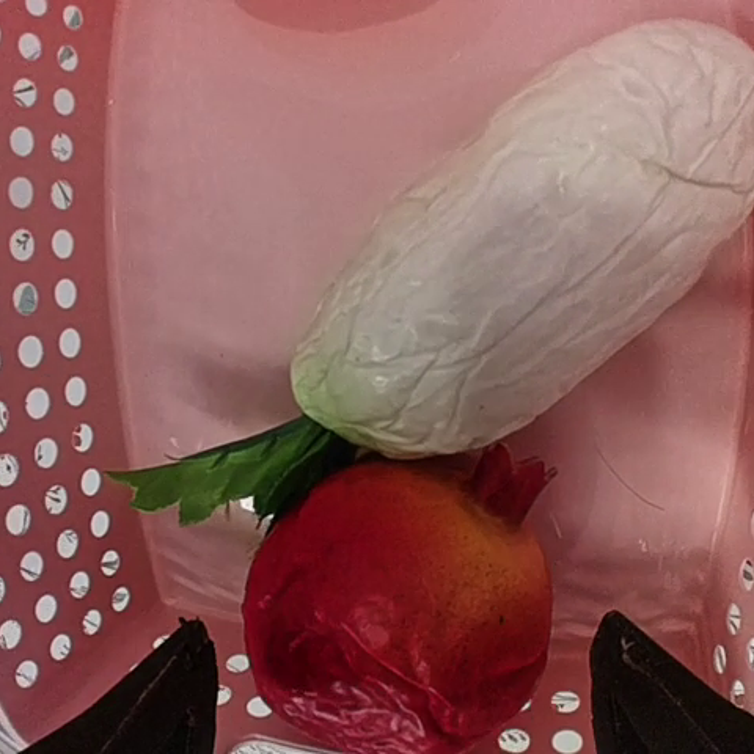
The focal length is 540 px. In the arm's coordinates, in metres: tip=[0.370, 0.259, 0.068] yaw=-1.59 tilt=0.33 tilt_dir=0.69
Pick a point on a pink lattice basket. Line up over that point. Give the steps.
Pink lattice basket: pixel (139, 181)
Spot straight below the gripper: (402, 648)
Offset right in the picture ≈ -0.093 m
Offset up in the picture ≈ 0.102 m
Picture right, in the arm's axes = (cos(yaw), sin(yaw)) = (cos(-1.59), sin(-1.59)) = (-0.019, -1.000)
Picture up, in the arm's axes = (-sin(yaw), cos(yaw)) = (1.000, -0.019)
Move = offset right × picture right + offset up × picture up = -0.093 × (-0.019, -1.000) + 0.102 × (1.000, -0.019) = (0.104, 0.091) m
Goal = tip + move = (0.370, 0.259) + (0.104, 0.091) = (0.474, 0.350) m
Length of the move = √(0.104² + 0.091²) = 0.138 m
Lined up to begin with (within 0.02 m)? 0.138 ≥ 0.02, so no
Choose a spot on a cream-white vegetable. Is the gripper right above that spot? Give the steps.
Cream-white vegetable: pixel (552, 239)
Spot straight below the gripper: (402, 648)
Offset right in the picture ≈ 0.025 m
Offset up in the picture ≈ 0.074 m
Picture right, in the arm's axes = (cos(yaw), sin(yaw)) = (cos(-1.59), sin(-1.59)) = (-0.019, -1.000)
Picture up, in the arm's axes = (-sin(yaw), cos(yaw)) = (1.000, -0.019)
Move = offset right × picture right + offset up × picture up = 0.025 × (-0.019, -1.000) + 0.074 × (1.000, -0.019) = (0.074, -0.026) m
Goal = tip + move = (0.370, 0.259) + (0.074, -0.026) = (0.444, 0.233) m
Length of the move = √(0.074² + (-0.026)²) = 0.078 m
Lined up (within 0.02 m)? 0.078 ≥ 0.02, so no
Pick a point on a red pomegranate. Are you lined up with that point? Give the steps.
Red pomegranate: pixel (398, 605)
Spot straight below the gripper: (402, 648)
Offset right in the picture ≈ 0.000 m
Offset up in the picture ≈ 0.011 m
Picture right, in the arm's axes = (cos(yaw), sin(yaw)) = (cos(-1.59), sin(-1.59)) = (-0.019, -1.000)
Picture up, in the arm's axes = (-sin(yaw), cos(yaw)) = (1.000, -0.019)
Move = offset right × picture right + offset up × picture up = 0.000 × (-0.019, -1.000) + 0.011 × (1.000, -0.019) = (0.011, 0.000) m
Goal = tip + move = (0.370, 0.259) + (0.011, 0.000) = (0.381, 0.259) m
Length of the move = √(0.011² + 0.000²) = 0.011 m
Lined up (within 0.02 m)? 0.011 < 0.02, so yes
